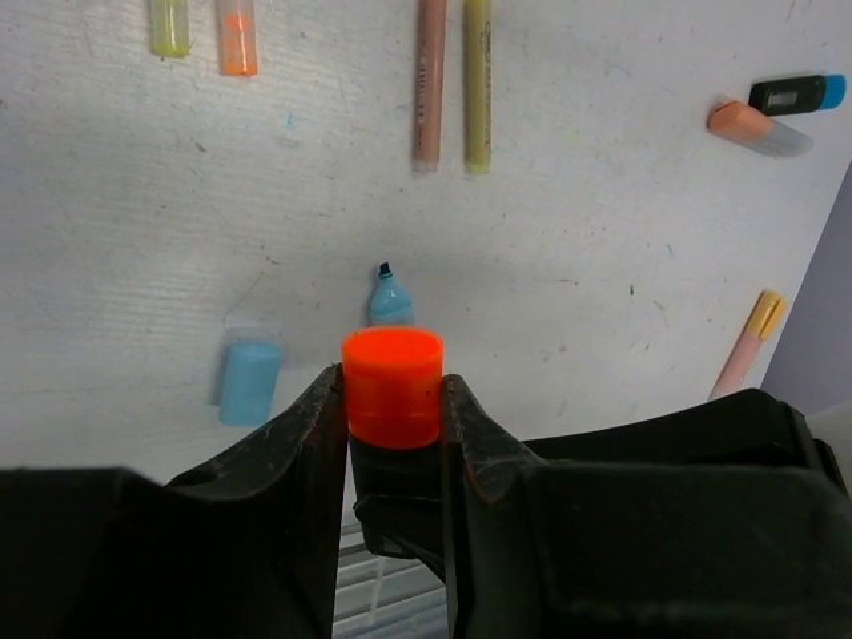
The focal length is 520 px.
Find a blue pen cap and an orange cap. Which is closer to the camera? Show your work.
Blue pen cap: at (253, 365), depth ≈ 24.0 cm
Orange cap: at (392, 362), depth ≈ 13.1 cm
Depths: 13.1 < 24.0
Answer: orange cap
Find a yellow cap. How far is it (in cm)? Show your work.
Pixel: (767, 313)
Edges: (757, 334), (777, 293)
Apparent size = sqrt((777 - 757)^2 + (334 - 293)^2) = 46 px
Physical size ≈ 4.2 cm
Distance from the camera = focal length * physical size / apparent size = 520 * 4.2 / 46 = 47.5 cm
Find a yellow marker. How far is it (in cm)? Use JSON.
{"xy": [474, 116], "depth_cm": 26.6}
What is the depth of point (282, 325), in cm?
25.9
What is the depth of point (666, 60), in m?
0.33
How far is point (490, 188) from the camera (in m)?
0.29
